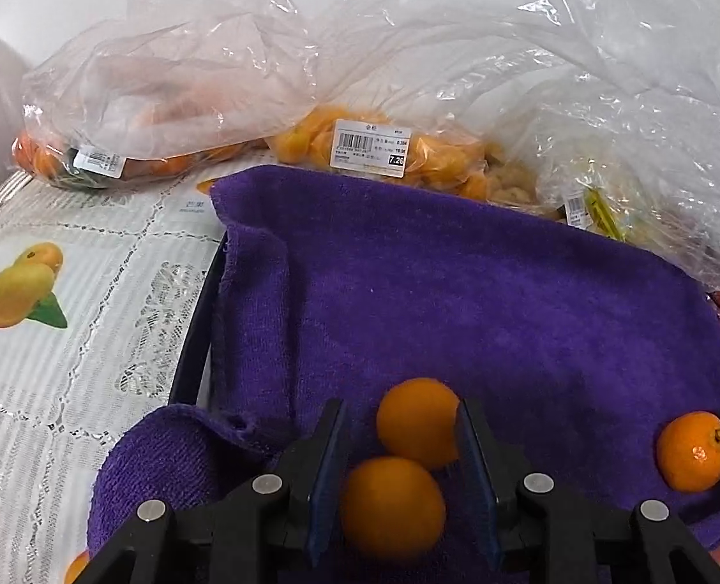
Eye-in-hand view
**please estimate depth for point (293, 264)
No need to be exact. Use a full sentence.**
Point (293, 264) has a depth from the camera of 195 mm.

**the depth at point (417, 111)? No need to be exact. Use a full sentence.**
As far as I can tell, point (417, 111) is 244 mm from the camera.

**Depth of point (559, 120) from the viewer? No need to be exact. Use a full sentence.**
Looking through the camera, point (559, 120) is about 223 mm away.

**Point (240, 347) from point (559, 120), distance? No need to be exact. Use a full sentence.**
The distance from point (240, 347) to point (559, 120) is 240 mm.

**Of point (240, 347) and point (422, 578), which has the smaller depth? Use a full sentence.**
Between point (240, 347) and point (422, 578), the one closer to the camera is point (422, 578).

